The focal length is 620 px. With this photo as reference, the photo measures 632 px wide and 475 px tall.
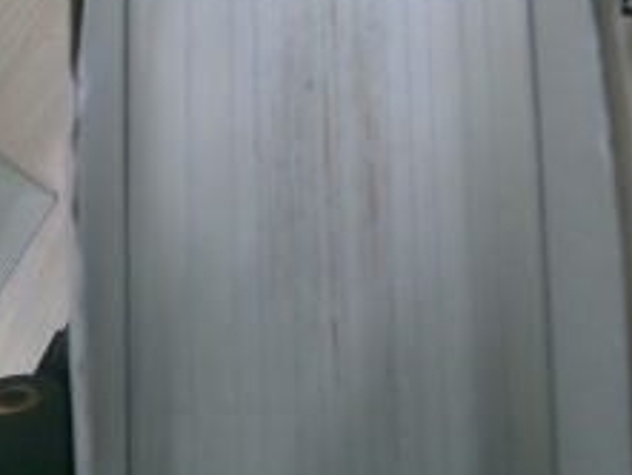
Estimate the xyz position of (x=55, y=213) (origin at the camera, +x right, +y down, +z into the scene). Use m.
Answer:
(-0.120, -0.012, 0.273)

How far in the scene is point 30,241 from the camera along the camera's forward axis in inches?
10.57

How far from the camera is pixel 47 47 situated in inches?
11.16

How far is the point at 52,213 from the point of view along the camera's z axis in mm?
273

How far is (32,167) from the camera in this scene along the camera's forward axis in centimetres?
27.4

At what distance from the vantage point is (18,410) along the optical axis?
0.226 ft

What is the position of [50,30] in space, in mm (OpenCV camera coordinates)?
(-128, -100, 285)

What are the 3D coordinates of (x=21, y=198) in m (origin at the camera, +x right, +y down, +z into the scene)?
(-0.136, -0.018, 0.270)

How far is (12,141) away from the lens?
0.898 feet

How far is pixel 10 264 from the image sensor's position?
0.869ft

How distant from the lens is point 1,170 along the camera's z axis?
0.271 m

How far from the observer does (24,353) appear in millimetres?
261
